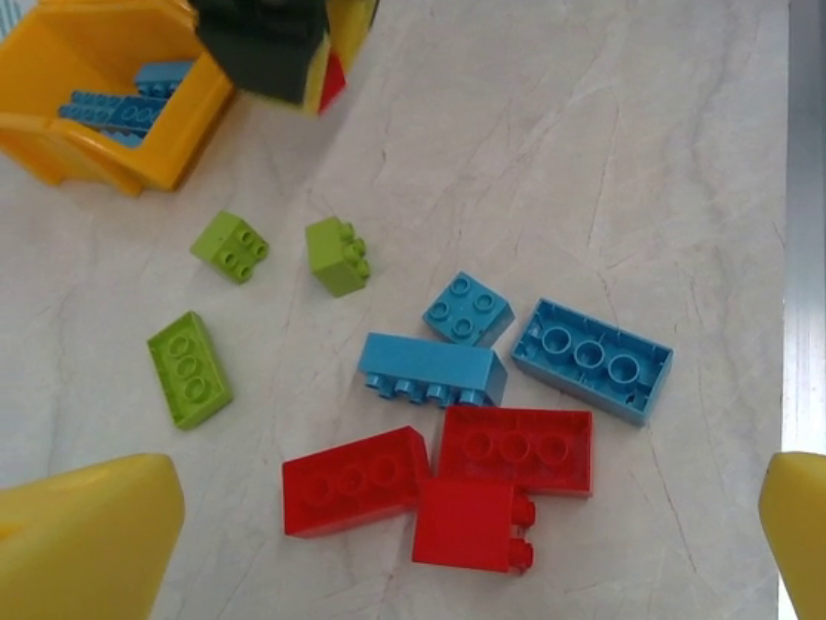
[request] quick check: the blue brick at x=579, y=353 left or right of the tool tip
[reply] right
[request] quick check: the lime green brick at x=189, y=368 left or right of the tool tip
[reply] left
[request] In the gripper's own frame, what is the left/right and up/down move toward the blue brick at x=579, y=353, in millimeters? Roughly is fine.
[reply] 50 to the right and 77 down
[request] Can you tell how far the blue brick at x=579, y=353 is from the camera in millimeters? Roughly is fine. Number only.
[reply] 261
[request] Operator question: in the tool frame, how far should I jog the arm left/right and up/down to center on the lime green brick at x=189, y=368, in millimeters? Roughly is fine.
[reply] 156 to the left and 122 down
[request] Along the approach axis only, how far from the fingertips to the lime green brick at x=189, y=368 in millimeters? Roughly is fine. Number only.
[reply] 200
